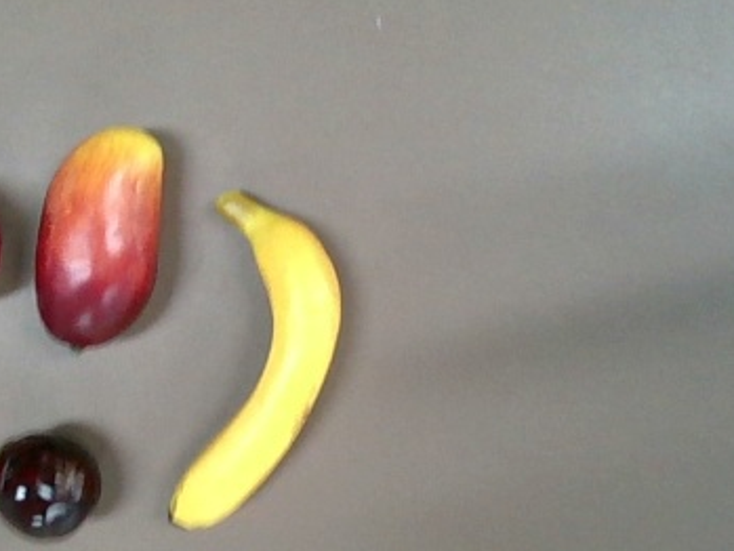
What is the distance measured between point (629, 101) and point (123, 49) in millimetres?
280

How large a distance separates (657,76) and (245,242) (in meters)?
0.240

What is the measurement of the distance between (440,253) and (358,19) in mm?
136

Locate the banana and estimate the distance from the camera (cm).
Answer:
(274,369), 43.3 cm

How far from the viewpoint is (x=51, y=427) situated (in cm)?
46.6

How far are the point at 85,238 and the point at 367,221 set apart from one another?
0.510 feet

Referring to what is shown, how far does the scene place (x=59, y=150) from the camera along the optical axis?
1.498ft

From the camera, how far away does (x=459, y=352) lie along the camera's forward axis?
0.471 m

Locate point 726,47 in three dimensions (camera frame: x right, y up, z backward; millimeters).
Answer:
(188, 120, -465)

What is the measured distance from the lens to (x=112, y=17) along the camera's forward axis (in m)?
0.453

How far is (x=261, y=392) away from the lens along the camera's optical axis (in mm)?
434

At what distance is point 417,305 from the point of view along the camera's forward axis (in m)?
0.469

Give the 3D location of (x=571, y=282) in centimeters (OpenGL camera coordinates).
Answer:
(11.1, -0.5, -47.0)

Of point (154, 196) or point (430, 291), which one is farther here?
point (430, 291)

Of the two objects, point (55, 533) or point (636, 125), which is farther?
point (636, 125)

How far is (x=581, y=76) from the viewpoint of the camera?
464 mm

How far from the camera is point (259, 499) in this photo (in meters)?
0.472
